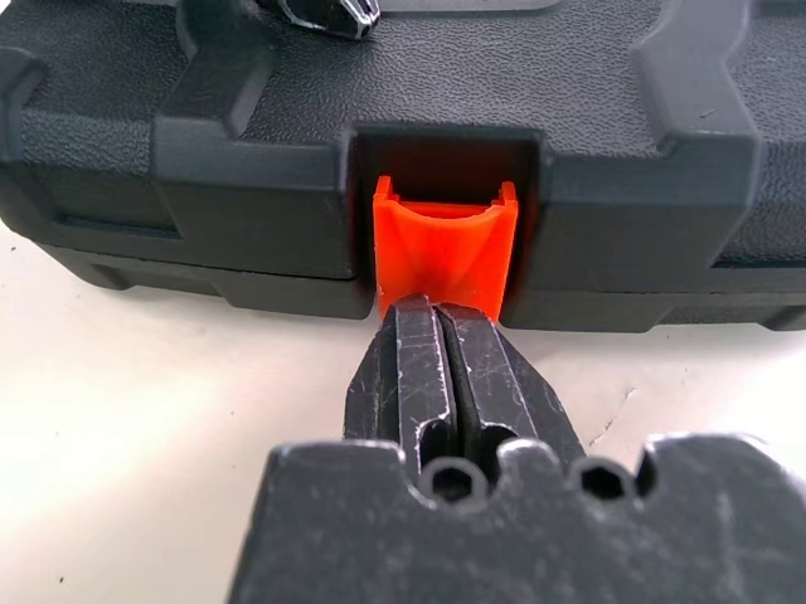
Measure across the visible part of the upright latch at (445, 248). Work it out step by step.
Actual span: about 2.7 cm
Opposite edges: (374, 245), (511, 252)
Apparent span = sqrt((511 - 374)^2 + (252 - 245)^2) = 137 px
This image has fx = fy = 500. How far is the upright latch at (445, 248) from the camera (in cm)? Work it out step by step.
Distance from the camera = focal length * actual span / apparent span = 500 * 2.7 / 137 = 9.9 cm
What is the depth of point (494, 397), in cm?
6.5
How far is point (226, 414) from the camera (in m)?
0.132
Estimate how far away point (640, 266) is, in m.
0.099
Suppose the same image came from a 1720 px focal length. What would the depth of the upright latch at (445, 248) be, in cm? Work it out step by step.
Distance from the camera = focal length * actual span / apparent span = 1720 * 2.7 / 137 = 33.9 cm
